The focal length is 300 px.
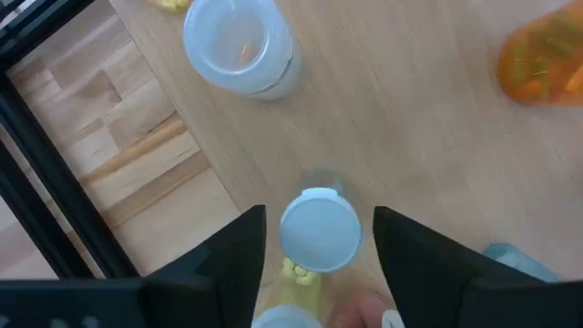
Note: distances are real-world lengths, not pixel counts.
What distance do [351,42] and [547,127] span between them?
0.338 ft

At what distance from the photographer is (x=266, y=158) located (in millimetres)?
158

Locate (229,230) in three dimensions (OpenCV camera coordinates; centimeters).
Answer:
(-1.8, 1.8, 8.3)

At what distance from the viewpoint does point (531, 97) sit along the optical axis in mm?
132

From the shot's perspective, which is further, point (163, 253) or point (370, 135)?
point (163, 253)

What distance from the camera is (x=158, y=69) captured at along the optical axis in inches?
6.15

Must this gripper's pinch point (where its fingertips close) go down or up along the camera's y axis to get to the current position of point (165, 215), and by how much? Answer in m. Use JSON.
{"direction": "down", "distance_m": 0.035}

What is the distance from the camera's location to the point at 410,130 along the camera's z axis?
147 mm

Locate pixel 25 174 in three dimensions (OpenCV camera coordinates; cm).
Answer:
(-30.5, 0.9, 33.1)

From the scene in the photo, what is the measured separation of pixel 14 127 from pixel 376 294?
1.286 feet

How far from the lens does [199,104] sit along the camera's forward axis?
15.7 cm

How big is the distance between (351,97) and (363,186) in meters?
0.046

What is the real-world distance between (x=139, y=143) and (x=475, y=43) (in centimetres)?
31.1

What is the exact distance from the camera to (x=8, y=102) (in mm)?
309

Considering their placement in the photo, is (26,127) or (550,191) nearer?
(550,191)

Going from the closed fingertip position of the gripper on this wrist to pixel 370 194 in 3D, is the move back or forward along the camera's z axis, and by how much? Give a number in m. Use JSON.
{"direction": "forward", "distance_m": 0.045}

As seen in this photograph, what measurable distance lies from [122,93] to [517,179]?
34.6 cm

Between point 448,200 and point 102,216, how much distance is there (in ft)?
1.160

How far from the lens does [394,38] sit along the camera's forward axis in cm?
14.1

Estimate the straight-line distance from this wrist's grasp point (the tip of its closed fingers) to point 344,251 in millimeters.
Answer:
15

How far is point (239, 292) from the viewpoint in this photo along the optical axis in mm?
72

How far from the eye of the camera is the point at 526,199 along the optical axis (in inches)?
5.77

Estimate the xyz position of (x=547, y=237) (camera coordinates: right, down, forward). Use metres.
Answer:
(0.129, 0.036, 0.148)

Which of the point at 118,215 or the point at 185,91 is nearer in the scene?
the point at 185,91

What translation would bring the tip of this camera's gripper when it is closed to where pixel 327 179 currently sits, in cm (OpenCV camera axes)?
(0.7, -1.3, 4.6)
